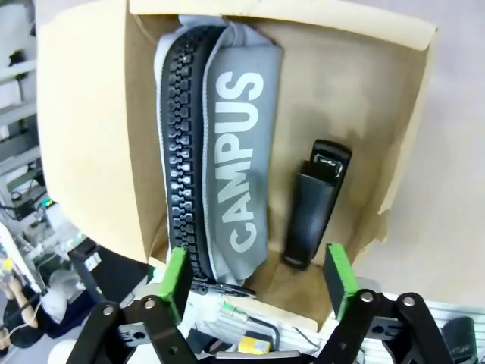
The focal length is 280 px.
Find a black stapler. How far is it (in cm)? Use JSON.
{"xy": [310, 205], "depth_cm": 21.0}
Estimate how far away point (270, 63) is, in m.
0.19
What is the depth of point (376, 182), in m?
0.22
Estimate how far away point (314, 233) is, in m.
0.22
